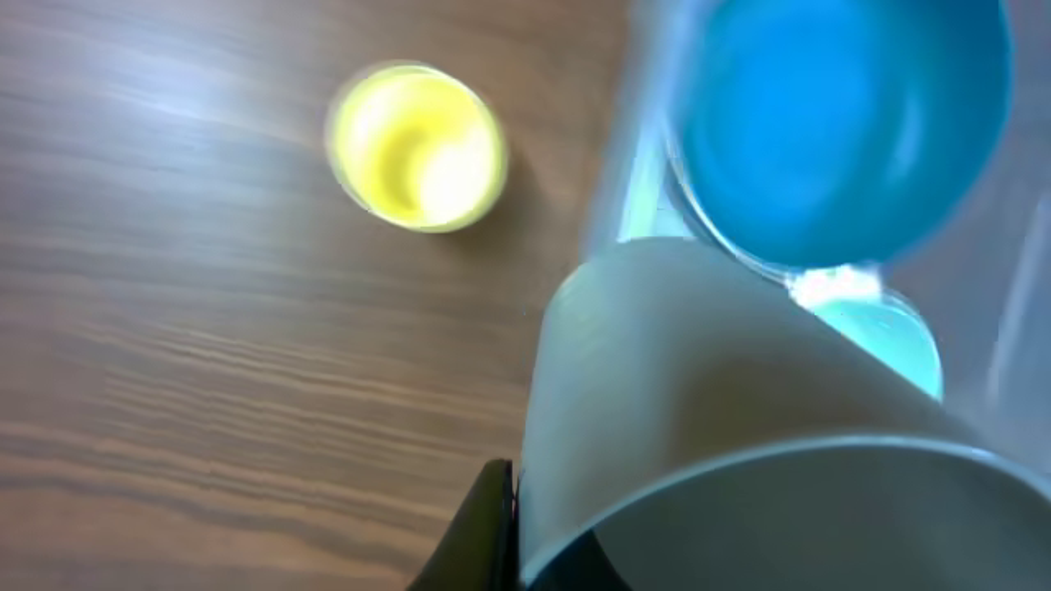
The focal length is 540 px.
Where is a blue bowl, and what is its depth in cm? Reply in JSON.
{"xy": [841, 112], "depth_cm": 35.9}
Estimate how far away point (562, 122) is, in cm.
35.6
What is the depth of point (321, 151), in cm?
33.2
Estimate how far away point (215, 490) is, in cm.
33.9
